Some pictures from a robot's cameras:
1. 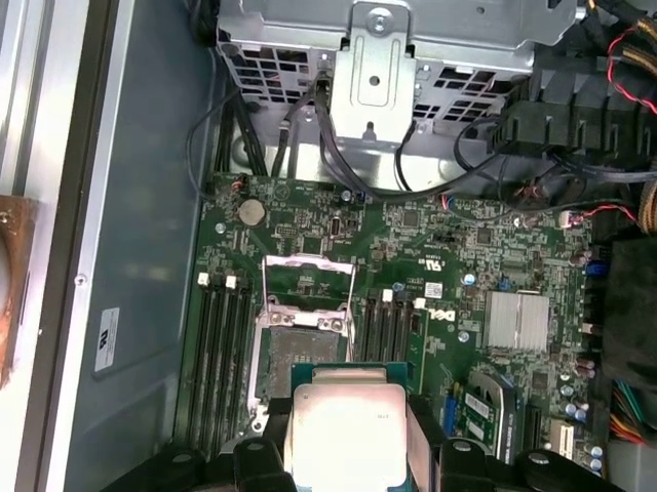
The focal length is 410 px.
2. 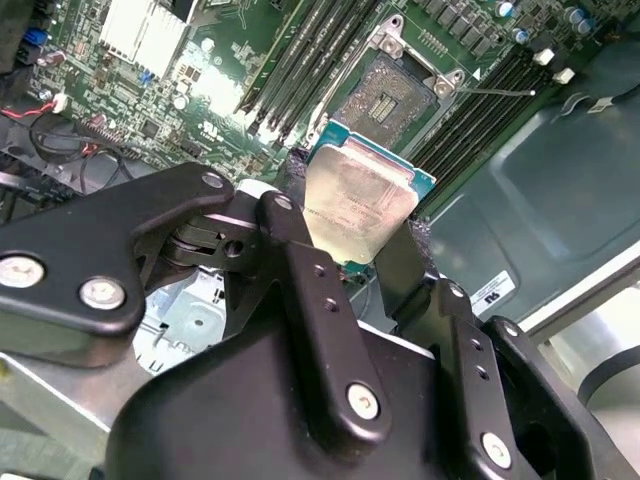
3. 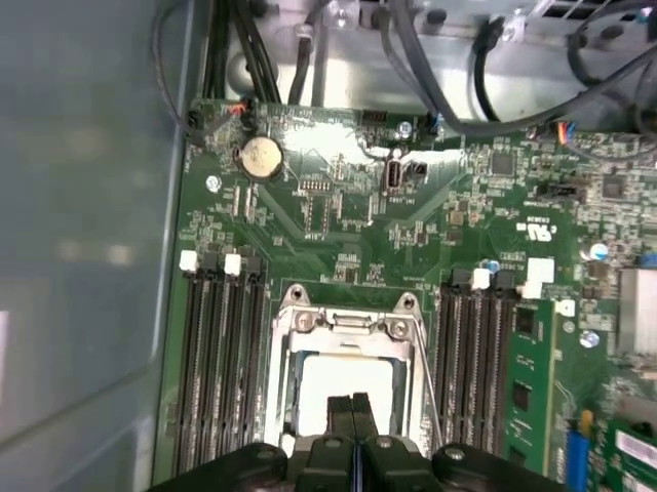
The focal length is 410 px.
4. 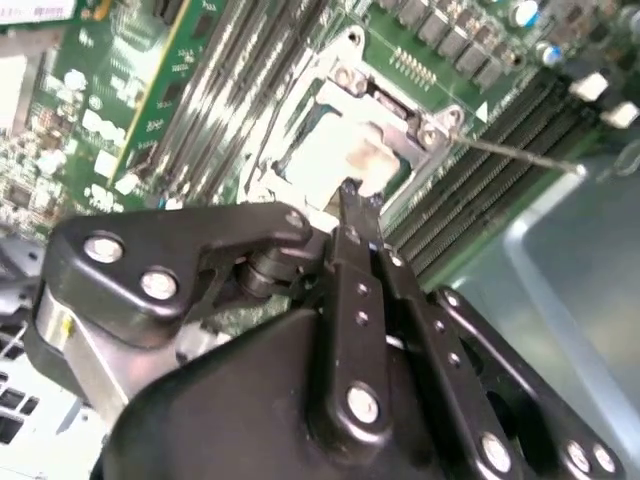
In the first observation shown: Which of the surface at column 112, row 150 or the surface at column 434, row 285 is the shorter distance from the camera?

The surface at column 112, row 150 is nearer the lens.

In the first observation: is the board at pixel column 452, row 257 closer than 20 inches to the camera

yes

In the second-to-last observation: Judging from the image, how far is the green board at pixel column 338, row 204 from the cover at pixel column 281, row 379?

Estimated: 3.6 inches.

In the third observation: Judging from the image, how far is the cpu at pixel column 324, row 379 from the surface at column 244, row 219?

About 3.4 inches, straight-line.

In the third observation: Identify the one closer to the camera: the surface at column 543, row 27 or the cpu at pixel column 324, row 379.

The cpu at pixel column 324, row 379 is nearer the lens.

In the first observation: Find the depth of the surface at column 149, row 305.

Maybe 9.7 inches.

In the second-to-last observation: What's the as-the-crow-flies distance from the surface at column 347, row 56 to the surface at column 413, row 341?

Best guess: 6.2 inches.

